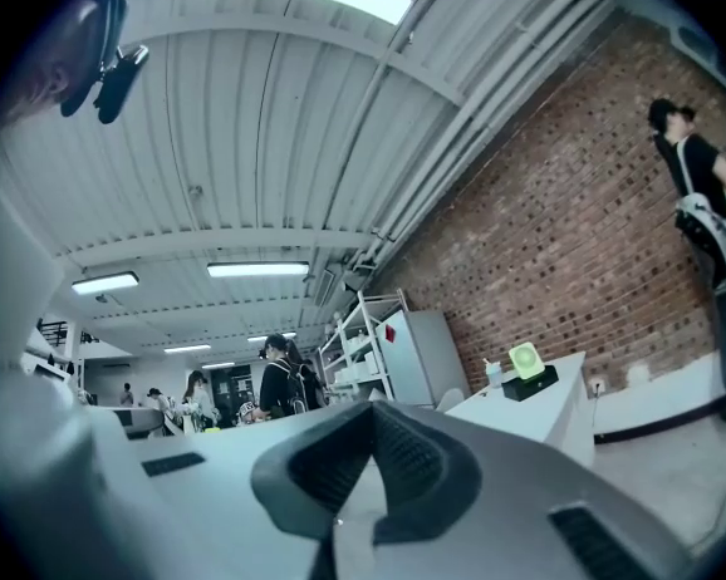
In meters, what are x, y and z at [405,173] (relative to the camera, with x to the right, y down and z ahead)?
(0.464, -1.342, 2.004)

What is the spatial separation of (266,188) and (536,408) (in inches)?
100.77

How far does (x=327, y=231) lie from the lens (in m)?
2.50

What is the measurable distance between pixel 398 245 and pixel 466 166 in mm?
1317

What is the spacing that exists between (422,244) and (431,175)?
0.80 meters

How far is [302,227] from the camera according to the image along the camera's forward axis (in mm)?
2373

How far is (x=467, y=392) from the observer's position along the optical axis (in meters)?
1.56

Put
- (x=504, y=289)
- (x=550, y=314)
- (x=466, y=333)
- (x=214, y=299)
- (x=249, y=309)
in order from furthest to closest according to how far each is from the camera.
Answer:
1. (x=249, y=309)
2. (x=214, y=299)
3. (x=466, y=333)
4. (x=504, y=289)
5. (x=550, y=314)

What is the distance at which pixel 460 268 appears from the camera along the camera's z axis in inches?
70.19

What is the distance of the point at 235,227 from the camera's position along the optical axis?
2.01 m

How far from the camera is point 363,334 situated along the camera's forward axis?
2.65 meters

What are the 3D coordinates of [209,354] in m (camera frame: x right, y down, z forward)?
(-4.151, 1.632, 4.188)

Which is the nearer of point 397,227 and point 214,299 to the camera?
point 397,227

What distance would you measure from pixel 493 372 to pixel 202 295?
4187 mm

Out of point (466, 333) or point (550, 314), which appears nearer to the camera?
point (550, 314)

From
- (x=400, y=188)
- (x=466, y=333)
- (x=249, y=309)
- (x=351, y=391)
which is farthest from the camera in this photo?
(x=249, y=309)

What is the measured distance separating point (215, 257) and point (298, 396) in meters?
2.28

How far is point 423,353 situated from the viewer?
1.55 meters

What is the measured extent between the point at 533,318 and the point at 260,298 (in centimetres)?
417.4

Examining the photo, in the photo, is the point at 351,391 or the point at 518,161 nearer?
the point at 518,161

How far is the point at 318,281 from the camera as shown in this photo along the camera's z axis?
3648mm

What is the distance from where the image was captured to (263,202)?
6.186 ft

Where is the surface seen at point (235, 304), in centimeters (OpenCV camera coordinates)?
(-253.5, 24.6, 342.6)
